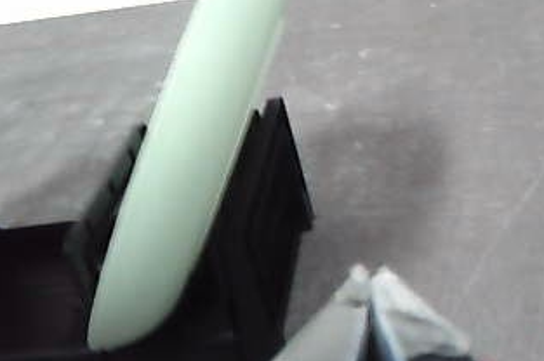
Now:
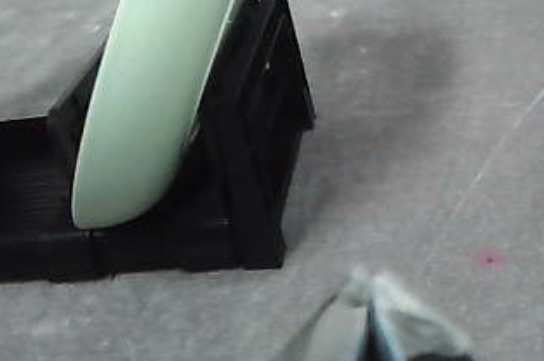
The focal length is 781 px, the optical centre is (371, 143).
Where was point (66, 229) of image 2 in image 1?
[80, 347]
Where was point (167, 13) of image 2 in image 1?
[180, 164]
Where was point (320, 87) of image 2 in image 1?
[318, 185]
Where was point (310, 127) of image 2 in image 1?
[309, 228]
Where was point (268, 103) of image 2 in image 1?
[270, 218]
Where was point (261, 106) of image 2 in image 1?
[264, 223]
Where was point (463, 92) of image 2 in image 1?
[454, 191]
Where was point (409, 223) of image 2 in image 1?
hidden
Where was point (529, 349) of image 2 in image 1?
out of view
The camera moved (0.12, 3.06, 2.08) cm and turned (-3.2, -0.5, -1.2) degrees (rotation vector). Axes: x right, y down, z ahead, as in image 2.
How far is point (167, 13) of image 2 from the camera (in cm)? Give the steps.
Same point in image 1: (180, 164)
Lens distortion: small
Corrected for the turn = (180, 164) rotated by (3.2, 0.5, 1.2) degrees = (187, 116)
Disparity in y = 116 - 13 = 103 px
Pixels from centre = 116 - 143 = -27 px
Depth = (focal length * move down - pixels from centre * move ahead) / disparity = (781 * 3.06 - (-27) * 2.08) / 103 = (2389.86 - (-56.16)) / 103 = 2446.02 / 103 = 23.7 cm
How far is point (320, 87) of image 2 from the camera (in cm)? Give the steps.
Same point in image 1: (318, 185)
Lens distortion: small
Corrected for the turn = (318, 185) rotated by (3.2, 0.5, 1.2) degrees = (325, 140)
Disparity in y = 140 - 87 = 53 px
Pixels from centre = 140 - 143 = -3 px
Depth = (focal length * move down - pixels from centre * move ahead) / disparity = (781 * 3.06 - (-3) * 2.08) / 53 = (2389.86 - (-6.24)) / 53 = 2396.1 / 53 = 45.2 cm
